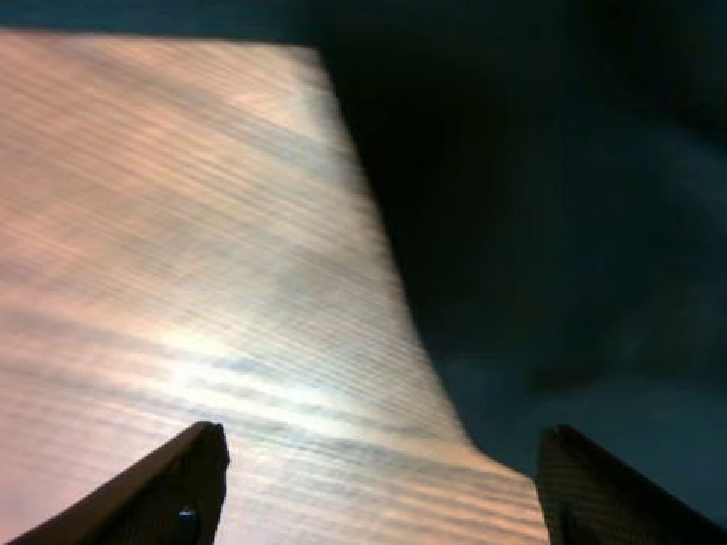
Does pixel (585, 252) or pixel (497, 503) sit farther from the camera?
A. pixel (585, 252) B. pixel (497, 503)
B
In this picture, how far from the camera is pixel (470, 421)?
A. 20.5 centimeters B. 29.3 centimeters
A
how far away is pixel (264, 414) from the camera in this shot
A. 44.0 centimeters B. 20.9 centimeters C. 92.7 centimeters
B
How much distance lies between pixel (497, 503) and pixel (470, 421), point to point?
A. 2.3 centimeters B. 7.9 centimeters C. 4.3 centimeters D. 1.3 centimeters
C
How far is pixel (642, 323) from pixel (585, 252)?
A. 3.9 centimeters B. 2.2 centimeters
A
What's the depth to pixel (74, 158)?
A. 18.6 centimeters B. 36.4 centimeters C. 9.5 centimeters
A
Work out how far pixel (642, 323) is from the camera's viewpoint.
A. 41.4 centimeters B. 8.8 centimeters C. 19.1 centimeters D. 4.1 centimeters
C
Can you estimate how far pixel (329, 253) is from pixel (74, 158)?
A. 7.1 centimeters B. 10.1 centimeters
B
